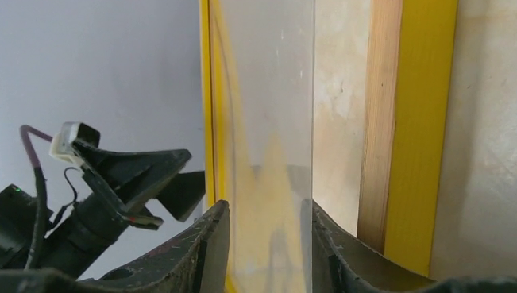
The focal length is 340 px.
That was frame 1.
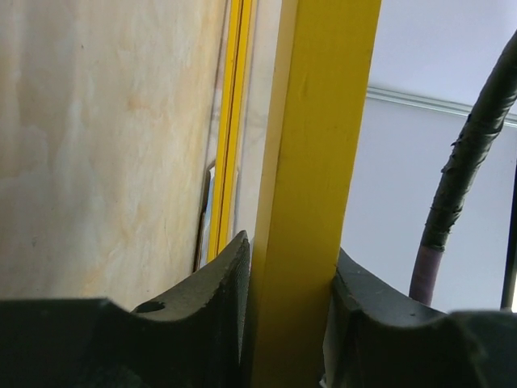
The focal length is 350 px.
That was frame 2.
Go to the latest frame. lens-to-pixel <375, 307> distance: 6.9 cm
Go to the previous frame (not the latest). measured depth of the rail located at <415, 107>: 9.8 cm
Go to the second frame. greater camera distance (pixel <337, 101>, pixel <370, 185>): pixel <370, 185>
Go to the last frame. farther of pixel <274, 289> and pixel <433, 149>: pixel <433, 149>
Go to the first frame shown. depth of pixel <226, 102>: 37.4 cm
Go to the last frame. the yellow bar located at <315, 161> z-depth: 8.6 cm
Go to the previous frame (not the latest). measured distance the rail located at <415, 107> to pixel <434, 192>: 2.8 cm
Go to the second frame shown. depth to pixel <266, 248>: 9.0 cm
